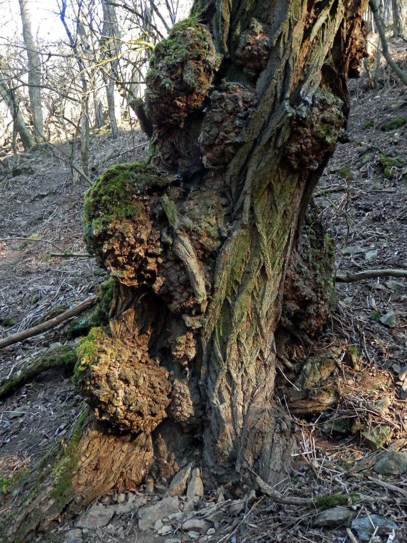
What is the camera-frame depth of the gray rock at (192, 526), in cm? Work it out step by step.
Opposite edges: (181, 524), (206, 526)
Physical size across the view ≈ 16.5 cm
Apparent size = √((206 − 181)² + (526 − 524)²) = 25 px
Focal length ≈ 380 px
Distance from the camera = focal length × physical size ÷ apparent size = 380 × 16.5 ÷ 25 = 250.8 cm
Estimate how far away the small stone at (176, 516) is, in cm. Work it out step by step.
Opposite edges: (167, 516), (184, 516)
Physical size across the view ≈ 11.4 cm
Apparent size = 184 − 167 = 17 px
Distance from the camera = focal length × physical size ÷ apparent size = 380 × 11.4 ÷ 17 = 254.8 cm
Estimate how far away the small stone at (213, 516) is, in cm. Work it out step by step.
Opposite edges: (208, 521), (223, 511)
Physical size across the view ≈ 11.7 cm
Apparent size = √((223 − 208)² + (521 − 511)²) = 18 px
Distance from the camera = focal length × physical size ÷ apparent size = 380 × 11.7 ÷ 18 = 247.0 cm
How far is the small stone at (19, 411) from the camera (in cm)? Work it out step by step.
Opposite edges: (9, 418), (29, 405)
Physical size across the view ≈ 24.5 cm
Apparent size = √((29 − 9)² + (418 − 405)²) = 24 px
Distance from the camera = focal length × physical size ÷ apparent size = 380 × 24.5 ÷ 24 = 387.9 cm
